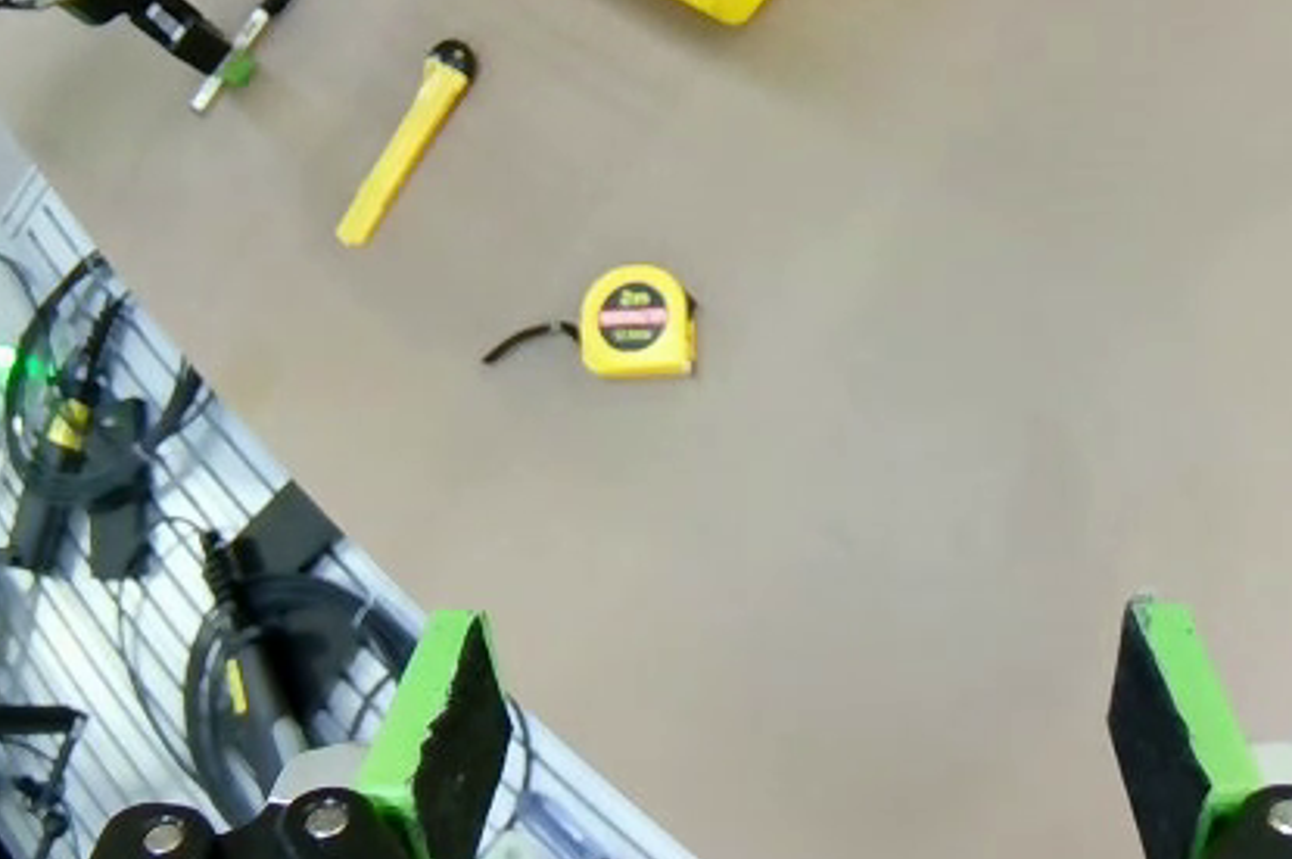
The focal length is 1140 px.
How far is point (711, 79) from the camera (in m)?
0.650
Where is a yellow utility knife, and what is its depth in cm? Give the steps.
Location: (446, 66)
Endpoints: (349, 243), (463, 43)
Apparent span = sqrt((463 - 349)^2 + (243 - 43)^2) = 230 px
Real span: about 14.3 cm
Depth = focal length * real span / apparent span = 1140 * 14.3 / 230 = 70.9 cm
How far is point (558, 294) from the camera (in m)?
0.628
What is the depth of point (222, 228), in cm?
70.0
